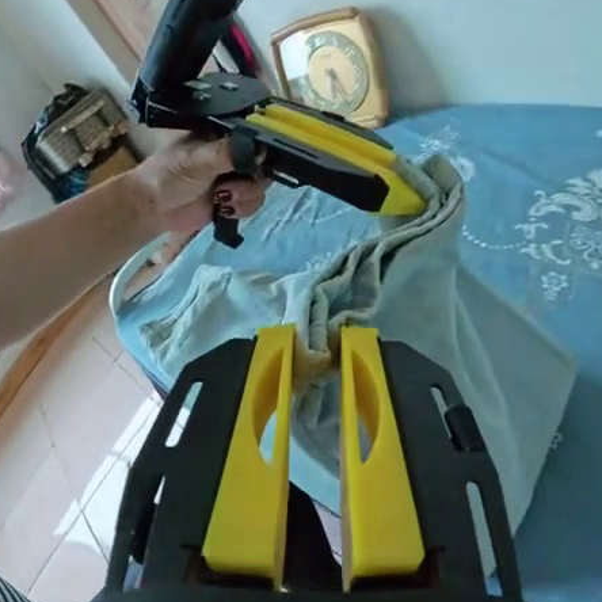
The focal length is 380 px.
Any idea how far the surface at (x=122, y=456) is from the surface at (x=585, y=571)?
~2.32 m

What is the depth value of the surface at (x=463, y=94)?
~1.27 m

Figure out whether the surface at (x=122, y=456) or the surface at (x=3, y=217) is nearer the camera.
The surface at (x=122, y=456)

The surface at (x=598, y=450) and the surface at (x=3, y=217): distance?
~4.47 m

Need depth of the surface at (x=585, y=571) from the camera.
~0.34 m

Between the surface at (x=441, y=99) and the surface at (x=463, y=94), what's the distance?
~0.10 m

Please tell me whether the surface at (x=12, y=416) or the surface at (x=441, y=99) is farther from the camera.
The surface at (x=12, y=416)

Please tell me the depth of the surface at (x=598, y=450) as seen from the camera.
~0.44 m

